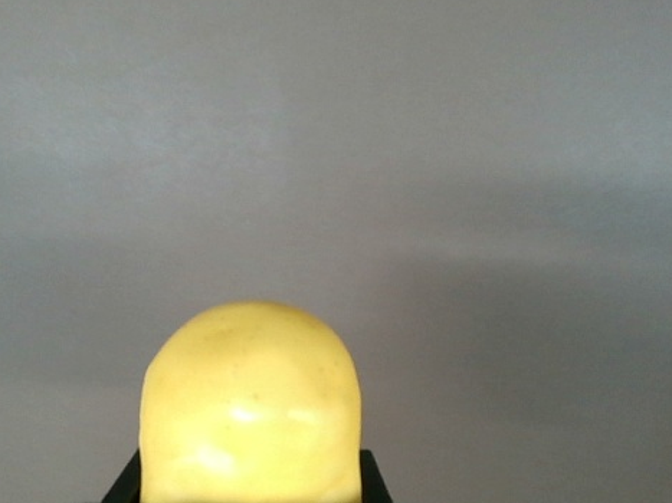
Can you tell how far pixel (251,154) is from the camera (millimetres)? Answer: 331mm.
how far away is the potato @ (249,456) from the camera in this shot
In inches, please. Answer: 4.8in.
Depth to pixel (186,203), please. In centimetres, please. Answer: 33.7cm.
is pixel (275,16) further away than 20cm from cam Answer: Yep.
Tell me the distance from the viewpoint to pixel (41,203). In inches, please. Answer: 13.4in.
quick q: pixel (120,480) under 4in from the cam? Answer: Nope.
